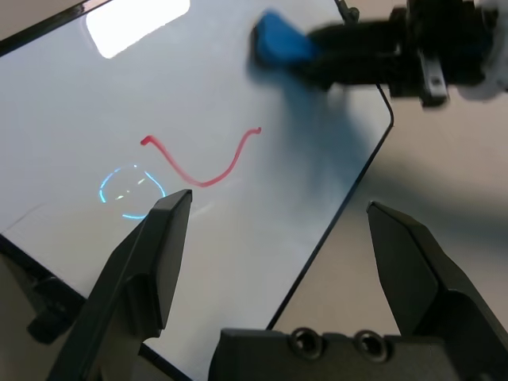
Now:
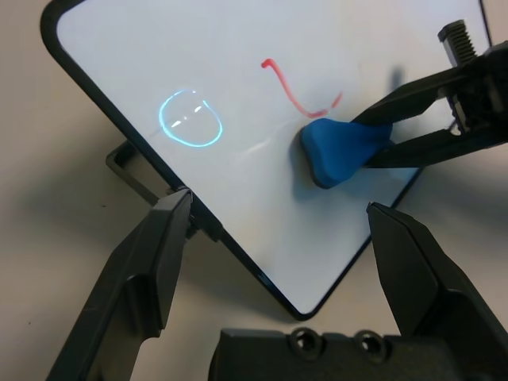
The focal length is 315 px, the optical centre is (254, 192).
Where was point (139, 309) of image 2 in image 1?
on the gripper
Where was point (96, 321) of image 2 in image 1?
on the gripper
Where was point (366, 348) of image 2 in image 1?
on the gripper
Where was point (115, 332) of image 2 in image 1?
on the gripper
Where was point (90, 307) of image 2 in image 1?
on the gripper
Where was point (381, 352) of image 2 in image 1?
on the gripper
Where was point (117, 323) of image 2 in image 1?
on the gripper
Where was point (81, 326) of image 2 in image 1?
on the gripper
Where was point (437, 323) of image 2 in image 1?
on the gripper
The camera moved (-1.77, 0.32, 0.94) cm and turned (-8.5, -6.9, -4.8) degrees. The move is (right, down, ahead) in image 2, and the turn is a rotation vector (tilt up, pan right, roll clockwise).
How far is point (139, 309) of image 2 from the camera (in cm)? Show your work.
Match in image 1: it moves with the camera, so can't triangulate
Estimated depth ≈ 7.9 cm
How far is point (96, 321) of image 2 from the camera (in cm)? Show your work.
Match in image 1: it moves with the camera, so can't triangulate
Estimated depth ≈ 6.3 cm
